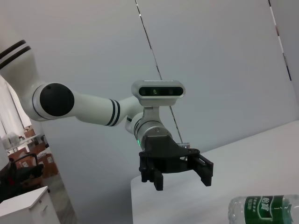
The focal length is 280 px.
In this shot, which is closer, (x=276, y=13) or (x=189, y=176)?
(x=189, y=176)

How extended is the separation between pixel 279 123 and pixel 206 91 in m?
0.272

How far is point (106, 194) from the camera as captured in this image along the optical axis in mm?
940

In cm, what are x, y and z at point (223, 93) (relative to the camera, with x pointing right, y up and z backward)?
(23.6, 6.2, -93.8)

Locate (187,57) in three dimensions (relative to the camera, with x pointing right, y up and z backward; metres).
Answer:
(0.112, 0.178, -0.917)

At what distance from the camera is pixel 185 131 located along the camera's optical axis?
0.940 metres

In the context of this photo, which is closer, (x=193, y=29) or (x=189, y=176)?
(x=189, y=176)

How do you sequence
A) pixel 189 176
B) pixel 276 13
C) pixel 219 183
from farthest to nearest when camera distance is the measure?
pixel 276 13, pixel 189 176, pixel 219 183

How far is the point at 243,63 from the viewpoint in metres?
0.931

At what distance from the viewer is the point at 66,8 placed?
872mm

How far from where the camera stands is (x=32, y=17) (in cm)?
86.7

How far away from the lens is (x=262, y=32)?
0.922m

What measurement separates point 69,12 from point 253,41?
23.29 inches

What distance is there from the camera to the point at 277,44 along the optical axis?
929mm

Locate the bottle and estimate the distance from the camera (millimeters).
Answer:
(264,209), 403 millimeters

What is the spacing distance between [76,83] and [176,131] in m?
0.358

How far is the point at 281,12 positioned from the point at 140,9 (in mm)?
433

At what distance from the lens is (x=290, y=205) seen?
39.3cm
